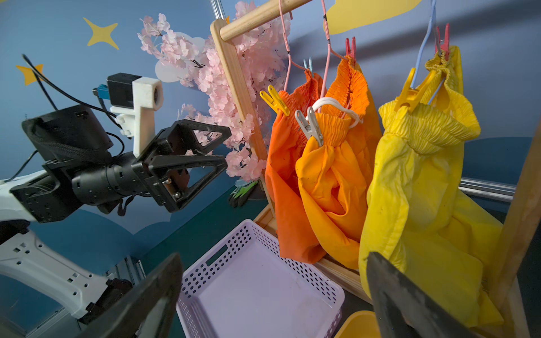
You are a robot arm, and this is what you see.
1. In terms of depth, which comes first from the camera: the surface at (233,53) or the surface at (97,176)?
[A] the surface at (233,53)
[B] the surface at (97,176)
B
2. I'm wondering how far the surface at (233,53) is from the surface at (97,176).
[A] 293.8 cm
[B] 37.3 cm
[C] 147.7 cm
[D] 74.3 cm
B
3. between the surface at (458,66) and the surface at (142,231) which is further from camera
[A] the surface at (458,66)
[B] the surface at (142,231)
B
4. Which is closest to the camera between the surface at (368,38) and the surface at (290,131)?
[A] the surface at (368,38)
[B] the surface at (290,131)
B
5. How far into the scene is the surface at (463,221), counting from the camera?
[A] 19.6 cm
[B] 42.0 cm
B
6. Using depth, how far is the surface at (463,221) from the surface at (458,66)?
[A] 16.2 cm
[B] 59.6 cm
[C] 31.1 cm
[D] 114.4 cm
C
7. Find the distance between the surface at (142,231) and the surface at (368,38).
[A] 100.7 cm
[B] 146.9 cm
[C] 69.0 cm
A
